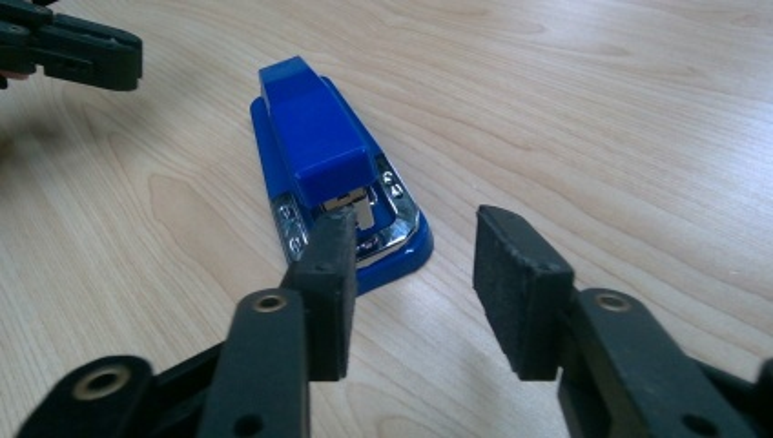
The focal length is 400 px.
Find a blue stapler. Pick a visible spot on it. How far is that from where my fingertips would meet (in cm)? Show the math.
Where the fingertips would meet: pixel (416, 241), depth ~ 11.2 cm
Blue stapler: pixel (329, 170), depth ~ 11.4 cm
Forward = object depth - fingertip depth = 11.4 - 11.2 = 0.2 cm
Right of the fingertips ~ -2.5 cm
Down from the fingertips ~ -2.0 cm
Straight-line distance = sqrt(forward**2 + right**2 + down**2) = sqrt(0.2**2 + (-2.5)**2 + (-2.0)**2) = 3.2 cm
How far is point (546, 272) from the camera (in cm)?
7.0
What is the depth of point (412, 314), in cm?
14.5
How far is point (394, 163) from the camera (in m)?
0.192
